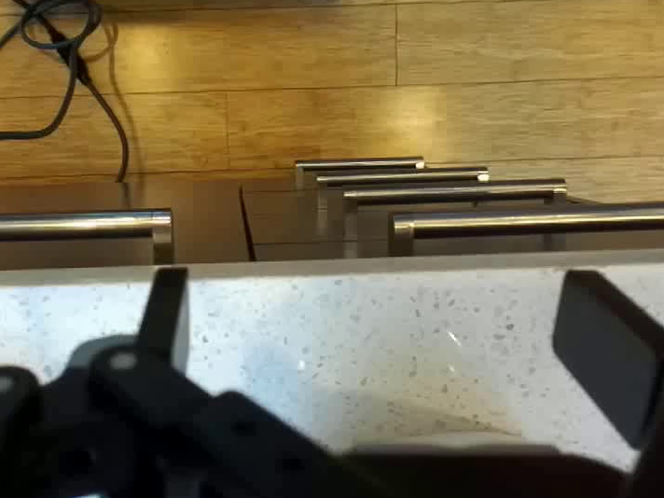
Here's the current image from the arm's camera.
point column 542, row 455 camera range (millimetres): 104
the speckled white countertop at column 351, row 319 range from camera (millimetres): 300
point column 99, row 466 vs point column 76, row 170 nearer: point column 99, row 466
